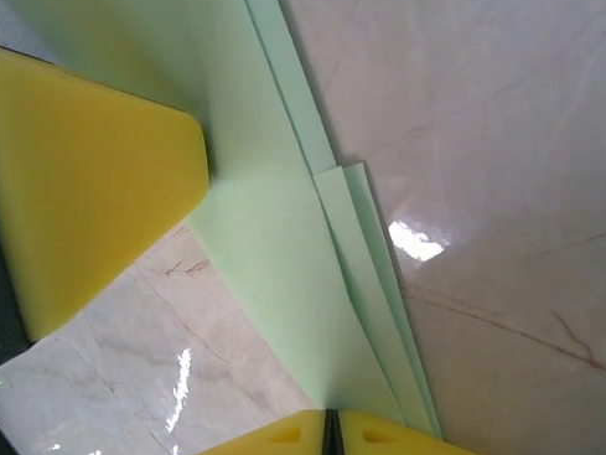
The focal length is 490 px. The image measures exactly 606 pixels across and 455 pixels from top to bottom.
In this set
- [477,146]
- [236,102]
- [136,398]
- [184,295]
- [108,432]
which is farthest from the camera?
[108,432]

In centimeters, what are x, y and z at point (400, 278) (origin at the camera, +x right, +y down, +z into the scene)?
(1.5, 0.8, 7.3)

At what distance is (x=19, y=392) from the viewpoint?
24.1 cm

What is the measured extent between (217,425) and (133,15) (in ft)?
0.32

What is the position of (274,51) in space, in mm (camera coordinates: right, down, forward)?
(-4, -27, 76)

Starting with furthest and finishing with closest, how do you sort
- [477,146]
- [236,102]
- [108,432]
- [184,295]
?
1. [108,432]
2. [184,295]
3. [236,102]
4. [477,146]

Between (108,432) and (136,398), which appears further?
(108,432)

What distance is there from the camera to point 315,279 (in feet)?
0.28

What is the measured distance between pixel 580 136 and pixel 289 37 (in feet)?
0.14

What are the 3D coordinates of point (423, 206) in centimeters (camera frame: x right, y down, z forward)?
(1.7, -0.3, 6.7)

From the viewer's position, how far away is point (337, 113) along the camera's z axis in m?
0.07

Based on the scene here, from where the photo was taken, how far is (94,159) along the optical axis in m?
0.07

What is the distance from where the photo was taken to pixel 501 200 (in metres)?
0.06

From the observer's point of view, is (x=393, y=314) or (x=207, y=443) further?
(x=207, y=443)

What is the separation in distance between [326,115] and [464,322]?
36 mm

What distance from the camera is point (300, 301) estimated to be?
0.09m

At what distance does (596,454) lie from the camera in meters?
0.06

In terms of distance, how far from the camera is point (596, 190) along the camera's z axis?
0.05 meters

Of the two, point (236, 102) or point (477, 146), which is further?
point (236, 102)

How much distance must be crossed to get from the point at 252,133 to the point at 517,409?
0.196 ft

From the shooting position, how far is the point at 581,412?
6.1 cm

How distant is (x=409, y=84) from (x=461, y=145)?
1.0 centimetres
